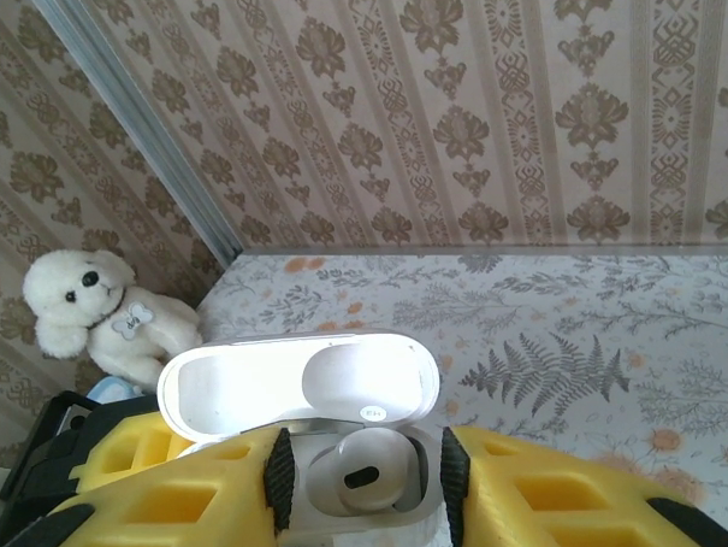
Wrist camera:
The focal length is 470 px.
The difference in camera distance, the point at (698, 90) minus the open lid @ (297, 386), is 334 mm.
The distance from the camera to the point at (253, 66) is 613 mm.
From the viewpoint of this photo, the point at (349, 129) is 623 mm away.
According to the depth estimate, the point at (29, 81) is 620 mm from the camera.
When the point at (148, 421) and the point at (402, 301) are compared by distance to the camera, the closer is the point at (148, 421).
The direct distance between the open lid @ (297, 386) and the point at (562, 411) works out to 403 mm.
